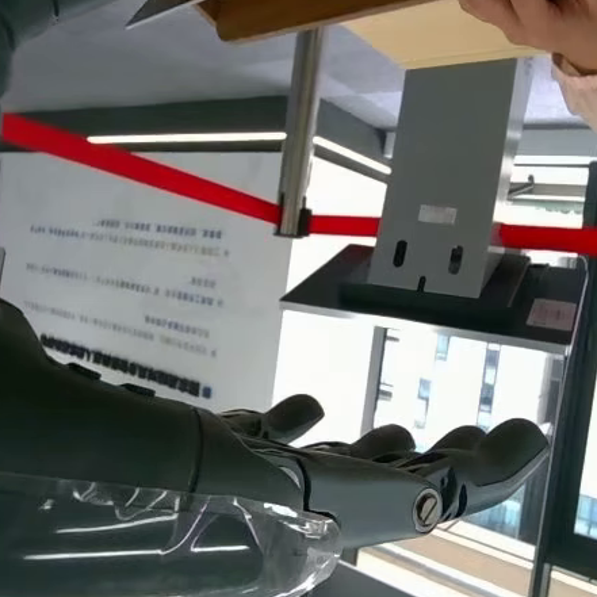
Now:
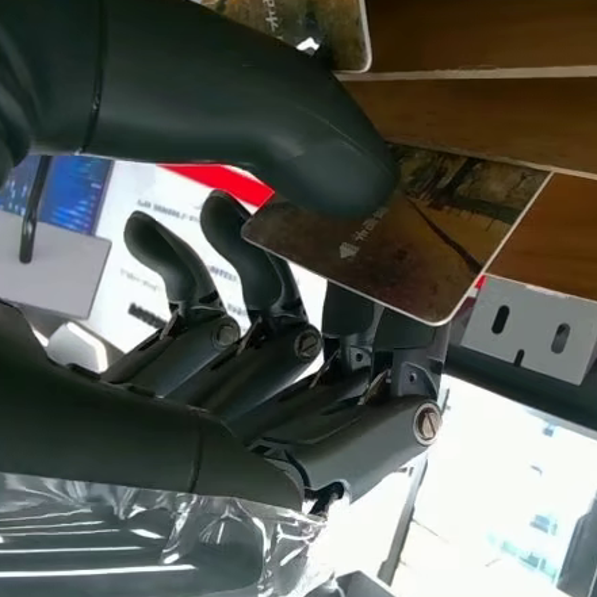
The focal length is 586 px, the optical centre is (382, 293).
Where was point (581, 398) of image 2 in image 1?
[481, 310]
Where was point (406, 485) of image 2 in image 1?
hidden
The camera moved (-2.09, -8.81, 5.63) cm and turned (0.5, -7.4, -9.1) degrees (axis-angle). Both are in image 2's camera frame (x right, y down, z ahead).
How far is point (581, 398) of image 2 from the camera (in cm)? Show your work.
Match in image 1: (481, 310)
Lens distortion: small
Without the rotation = (481, 310) rotated by (-0.5, 7.4, 9.1) degrees = (556, 338)
Disparity in y = 338 - 398 = -60 px
Pixels from centre = 338 - 293 = 45 px
Depth = (focal length · move down - pixels from centre · move ahead) / disparity = (586 · (-8.81) - 45 · 5.63) / (-60) = (-5162.66 - 253.35) / (-60) = -5416.01 / (-60) = 90.3 cm
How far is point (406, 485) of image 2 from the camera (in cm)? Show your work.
Match in image 1: hidden, so can't triangulate
Depth ≈ 408.6 cm
